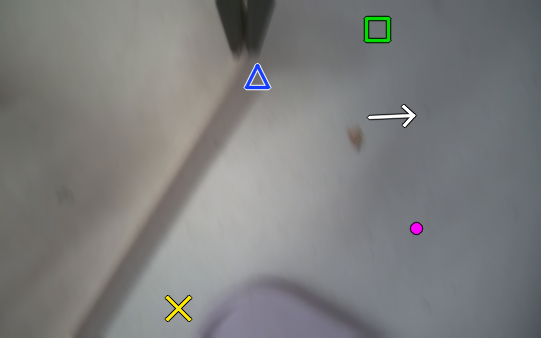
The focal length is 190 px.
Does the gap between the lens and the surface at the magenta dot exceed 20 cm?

no

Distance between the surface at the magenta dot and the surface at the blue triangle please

11.7 cm

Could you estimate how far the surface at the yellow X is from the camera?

9.6 cm

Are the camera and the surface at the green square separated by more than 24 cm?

no

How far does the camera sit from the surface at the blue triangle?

10.4 cm

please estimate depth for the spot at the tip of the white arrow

10.5 cm

